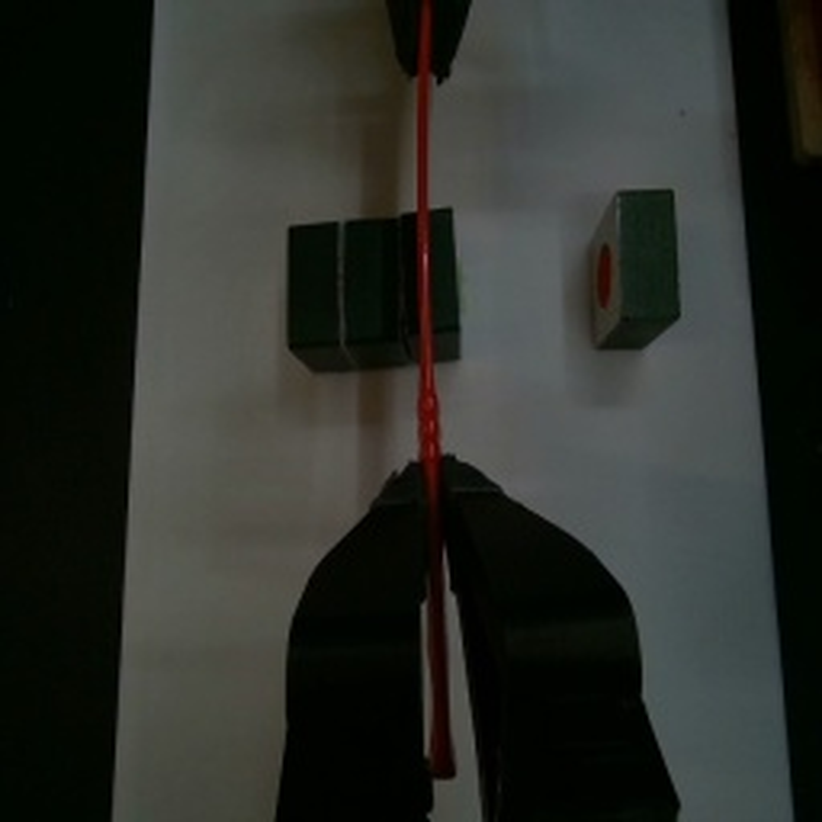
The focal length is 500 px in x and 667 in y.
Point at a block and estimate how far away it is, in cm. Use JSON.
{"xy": [634, 271], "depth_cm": 15.7}
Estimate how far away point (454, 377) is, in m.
0.188
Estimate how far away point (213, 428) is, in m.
0.193
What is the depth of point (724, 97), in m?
0.191
